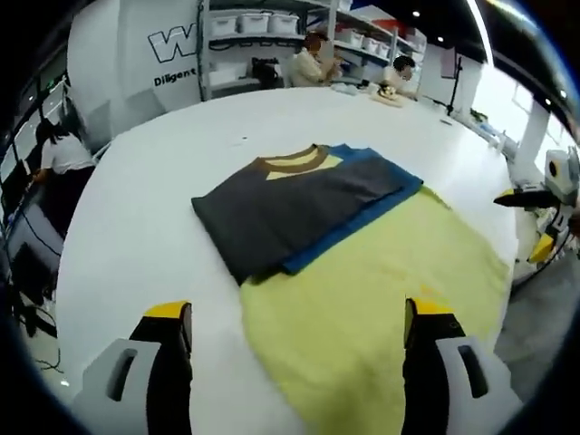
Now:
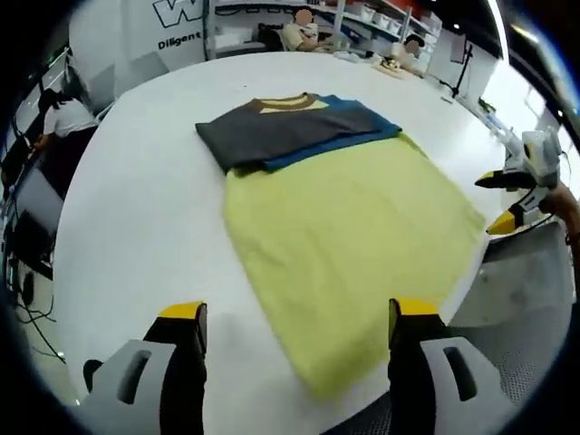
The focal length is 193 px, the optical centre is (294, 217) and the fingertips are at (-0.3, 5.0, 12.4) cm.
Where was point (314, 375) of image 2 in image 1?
out of view
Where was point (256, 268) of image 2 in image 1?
[292, 394]
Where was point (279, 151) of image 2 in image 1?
[300, 244]
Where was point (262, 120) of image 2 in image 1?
[272, 194]
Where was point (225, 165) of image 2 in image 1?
[237, 272]
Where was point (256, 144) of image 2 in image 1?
[270, 236]
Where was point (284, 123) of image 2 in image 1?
[298, 197]
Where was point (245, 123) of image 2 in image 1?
[252, 200]
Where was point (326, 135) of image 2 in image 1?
[349, 208]
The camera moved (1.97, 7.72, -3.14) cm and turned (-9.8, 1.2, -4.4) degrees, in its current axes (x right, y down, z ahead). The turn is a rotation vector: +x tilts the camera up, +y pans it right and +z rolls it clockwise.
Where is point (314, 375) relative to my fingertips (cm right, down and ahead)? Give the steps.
Match in image 1: out of view, so can't triangulate
Estimated depth ≈ 11.5 cm
Right of the camera ≈ 1.6 cm
Down from the camera ≈ 12.7 cm
From the fingertips = (right, down, depth) - fingertips = (1.6, 12.7, 11.5) - (-0.3, 5.0, 12.4) = (1.9, 7.7, -0.9) cm
Between the fingers? no
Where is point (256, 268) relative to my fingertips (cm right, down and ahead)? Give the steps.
Match in image 1: (292, 394)
Lens distortion: too large to triangulate
Estimated depth ≈ 16.2 cm
Right of the camera ≈ -3.3 cm
Down from the camera ≈ 4.5 cm
From the fingertips = (right, down, depth) - fingertips = (-3.3, 4.5, 16.2) - (-0.3, 5.0, 12.4) = (-3.0, -0.5, 3.8) cm
Between the fingers? no
